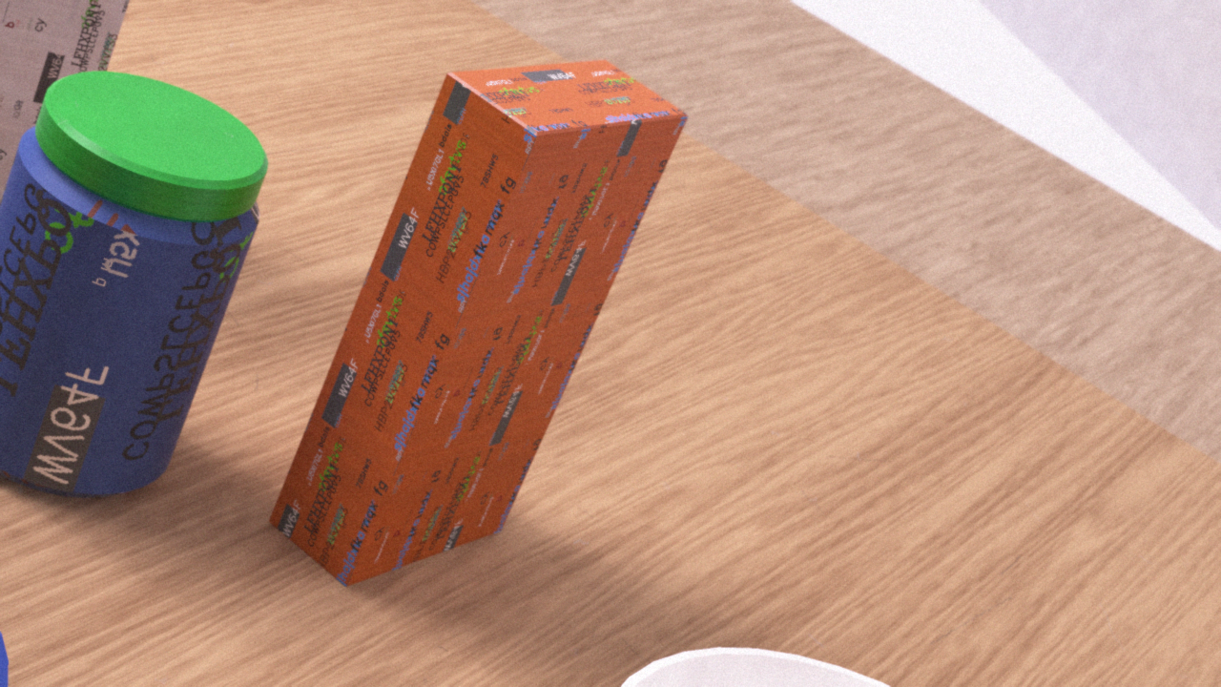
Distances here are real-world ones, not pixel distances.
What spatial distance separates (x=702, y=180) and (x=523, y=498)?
1.318 ft

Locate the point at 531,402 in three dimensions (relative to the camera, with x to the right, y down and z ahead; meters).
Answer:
(-0.027, 0.020, 0.771)

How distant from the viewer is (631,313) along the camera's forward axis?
1021 mm

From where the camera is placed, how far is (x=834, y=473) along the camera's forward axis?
961mm

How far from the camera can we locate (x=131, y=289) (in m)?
0.685

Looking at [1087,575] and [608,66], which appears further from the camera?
[1087,575]

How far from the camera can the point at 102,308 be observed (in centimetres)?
68.6

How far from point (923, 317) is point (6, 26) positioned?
0.520 metres

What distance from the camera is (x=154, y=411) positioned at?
71.6cm

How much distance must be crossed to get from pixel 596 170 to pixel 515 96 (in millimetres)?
39

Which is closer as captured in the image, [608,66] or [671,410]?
[608,66]

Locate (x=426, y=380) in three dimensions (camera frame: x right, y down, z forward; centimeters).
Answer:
(-5.8, 1.2, 70.9)

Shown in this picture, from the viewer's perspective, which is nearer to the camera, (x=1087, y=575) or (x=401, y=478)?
(x=401, y=478)

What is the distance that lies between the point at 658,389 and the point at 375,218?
150mm

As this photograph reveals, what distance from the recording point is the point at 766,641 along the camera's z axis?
819mm

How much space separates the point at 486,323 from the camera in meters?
0.714

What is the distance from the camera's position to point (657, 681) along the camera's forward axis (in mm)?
704

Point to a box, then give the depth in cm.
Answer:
(474,311), 70.3 cm
